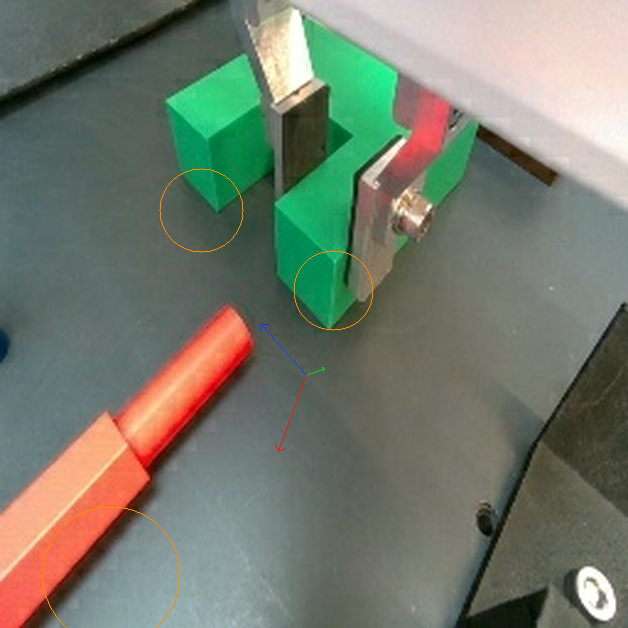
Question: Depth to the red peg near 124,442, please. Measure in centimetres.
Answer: around 10.6cm

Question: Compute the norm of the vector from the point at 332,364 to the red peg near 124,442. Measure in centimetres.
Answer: around 7.2cm

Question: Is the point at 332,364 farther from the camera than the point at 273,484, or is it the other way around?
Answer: the point at 332,364

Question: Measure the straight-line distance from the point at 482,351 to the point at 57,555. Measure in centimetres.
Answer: around 14.6cm

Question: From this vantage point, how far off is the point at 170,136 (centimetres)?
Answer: around 20.3cm

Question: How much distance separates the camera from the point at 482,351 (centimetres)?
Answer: around 14.8cm

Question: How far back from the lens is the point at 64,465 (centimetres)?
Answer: around 10.3cm

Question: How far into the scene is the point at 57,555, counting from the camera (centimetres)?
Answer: around 9.9cm

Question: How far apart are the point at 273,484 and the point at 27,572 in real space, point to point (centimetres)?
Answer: around 6.5cm

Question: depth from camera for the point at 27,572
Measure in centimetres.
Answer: around 9.5cm

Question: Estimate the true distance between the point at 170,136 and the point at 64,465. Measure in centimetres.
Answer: around 14.3cm

